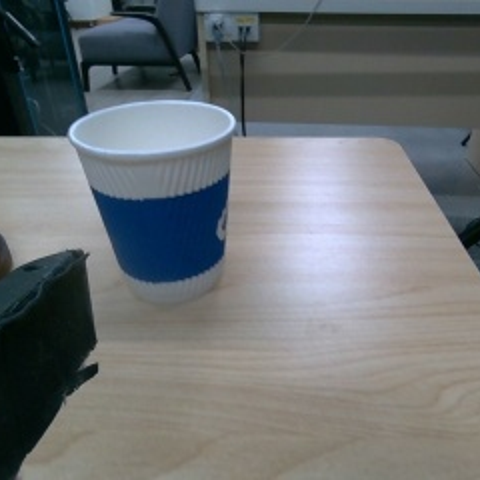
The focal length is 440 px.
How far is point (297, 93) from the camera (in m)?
1.478
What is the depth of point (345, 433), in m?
0.174
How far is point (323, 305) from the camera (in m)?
0.238
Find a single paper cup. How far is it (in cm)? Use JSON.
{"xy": [157, 201], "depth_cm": 19.5}
